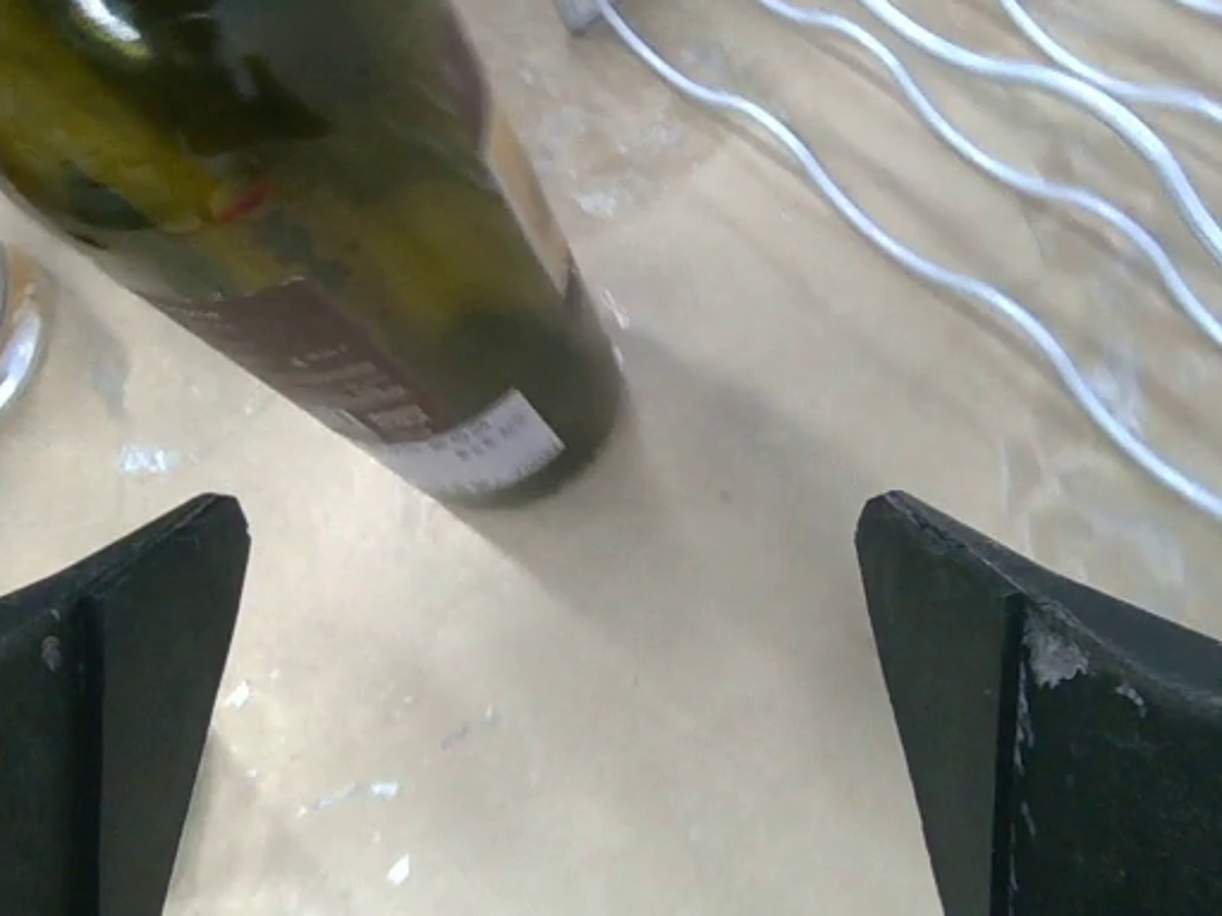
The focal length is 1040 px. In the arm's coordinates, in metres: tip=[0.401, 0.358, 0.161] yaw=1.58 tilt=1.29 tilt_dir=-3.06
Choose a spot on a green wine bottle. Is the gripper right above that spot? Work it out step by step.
Green wine bottle: pixel (209, 65)
Where the gripper would land: (678, 665)
Gap right in the picture ≈ -0.035 m
Gap up in the picture ≈ 0.049 m
Picture right, in the arm's axes = (cos(yaw), sin(yaw)) = (cos(1.58), sin(1.58)) = (-0.009, 1.000)
Picture up, in the arm's axes = (-sin(yaw), cos(yaw)) = (-1.000, -0.009)
Move = gap right × picture right + gap up × picture up = -0.035 × (-0.009, 1.000) + 0.049 × (-1.000, -0.009) = (-0.049, -0.035) m
Target = tip + move = (0.401, 0.358) + (-0.049, -0.035) = (0.352, 0.323) m
Distance to move = √((-0.049)² + (-0.035)²) = 0.060 m
Lined up (within 0.02 m)? 0.060 ≥ 0.02, so no
